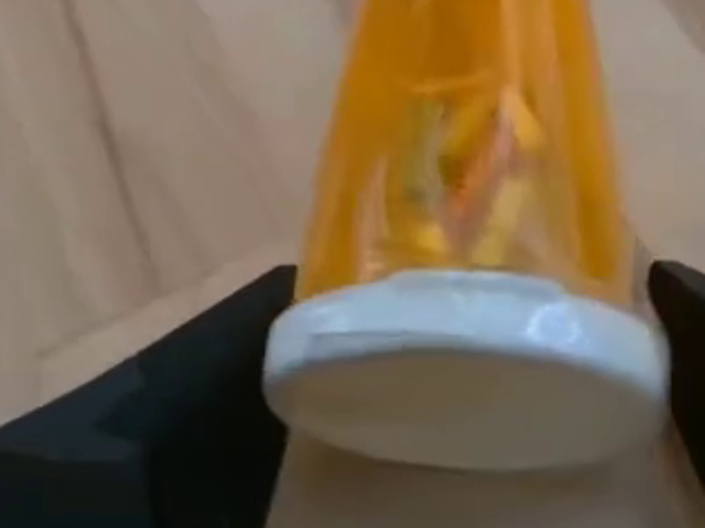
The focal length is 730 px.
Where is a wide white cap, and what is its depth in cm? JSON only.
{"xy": [470, 369], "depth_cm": 7.3}
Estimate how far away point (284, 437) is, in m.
0.09
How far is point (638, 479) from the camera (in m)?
0.10
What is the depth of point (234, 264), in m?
0.12
